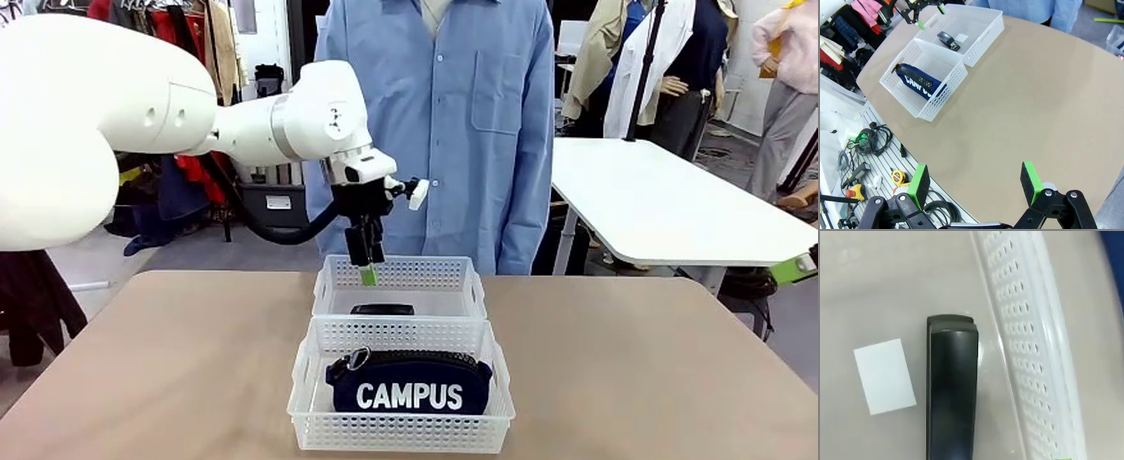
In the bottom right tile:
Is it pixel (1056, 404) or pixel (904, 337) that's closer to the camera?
pixel (1056, 404)
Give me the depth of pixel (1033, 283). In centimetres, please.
18.4 centimetres
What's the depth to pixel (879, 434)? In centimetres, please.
24.7 centimetres
